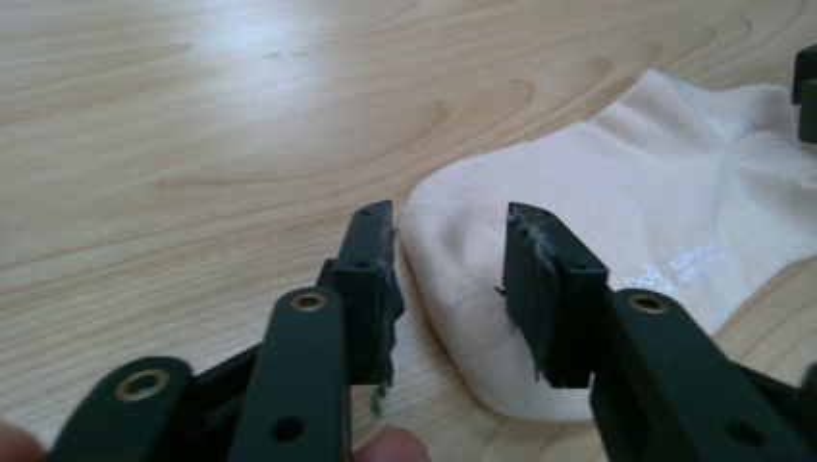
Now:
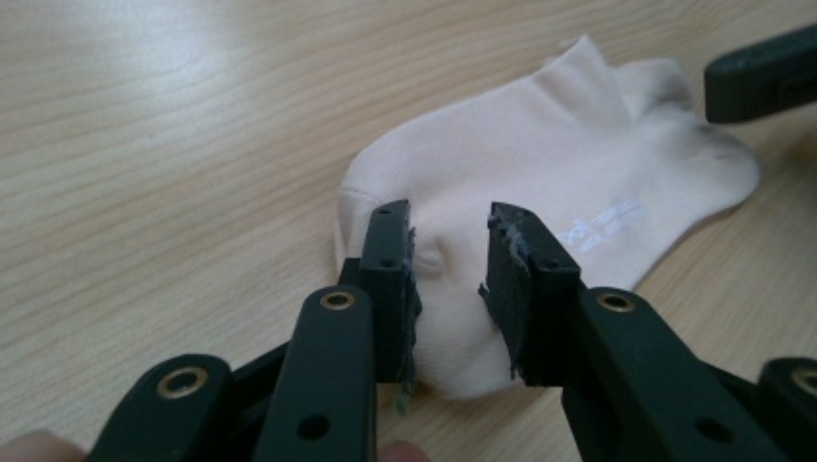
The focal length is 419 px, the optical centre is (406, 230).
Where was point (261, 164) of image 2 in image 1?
out of view
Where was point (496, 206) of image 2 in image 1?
on the gripper
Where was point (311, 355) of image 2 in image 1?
on the gripper
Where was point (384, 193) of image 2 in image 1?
moved
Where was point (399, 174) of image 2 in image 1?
moved
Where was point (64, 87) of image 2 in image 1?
out of view
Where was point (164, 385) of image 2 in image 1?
on the gripper
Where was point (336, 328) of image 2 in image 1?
on the gripper
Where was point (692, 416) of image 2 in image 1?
on the gripper
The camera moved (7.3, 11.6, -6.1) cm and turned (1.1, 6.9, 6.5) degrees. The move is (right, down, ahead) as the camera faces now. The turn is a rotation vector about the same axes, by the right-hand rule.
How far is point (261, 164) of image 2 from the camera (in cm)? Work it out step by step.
In image 1: out of view, so can't triangulate
Depth by eye ~ 13.1 cm
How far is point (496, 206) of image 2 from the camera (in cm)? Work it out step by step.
In image 1: it moves with the camera, so can't triangulate
Depth by eye ~ 9.4 cm
